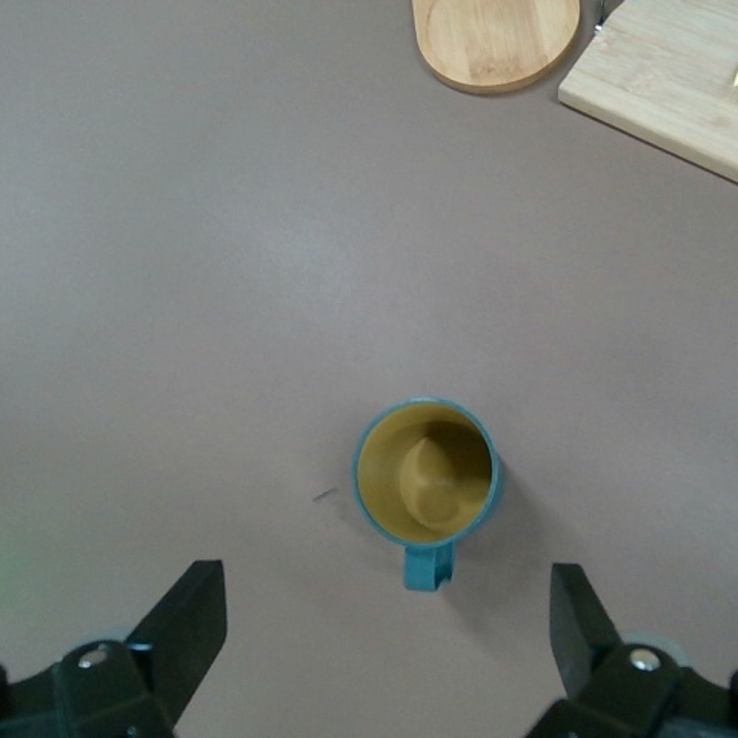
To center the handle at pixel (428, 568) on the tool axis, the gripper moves 12 millimetres to the right and 59 millimetres down.
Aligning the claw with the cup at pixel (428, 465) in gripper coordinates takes 12 millimetres to the right and 25 millimetres down.
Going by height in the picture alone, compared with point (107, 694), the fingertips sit higher.
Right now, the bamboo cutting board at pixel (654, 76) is 448 millimetres from the gripper tips.
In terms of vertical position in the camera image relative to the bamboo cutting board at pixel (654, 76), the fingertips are further down.
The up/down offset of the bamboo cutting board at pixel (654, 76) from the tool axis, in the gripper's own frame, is 264 millimetres up.
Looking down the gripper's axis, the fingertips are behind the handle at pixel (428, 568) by 162 millimetres.
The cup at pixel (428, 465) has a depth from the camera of 428 millimetres.
